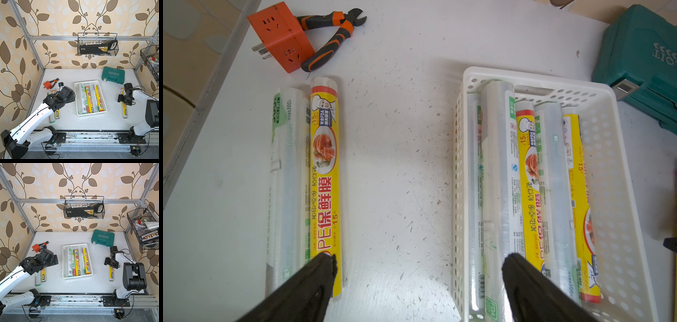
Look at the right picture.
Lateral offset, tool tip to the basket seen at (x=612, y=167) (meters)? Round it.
0.30 m to the right, roughly.
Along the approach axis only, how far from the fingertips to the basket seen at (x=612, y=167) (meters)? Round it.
Roughly 0.18 m ahead of the tips.
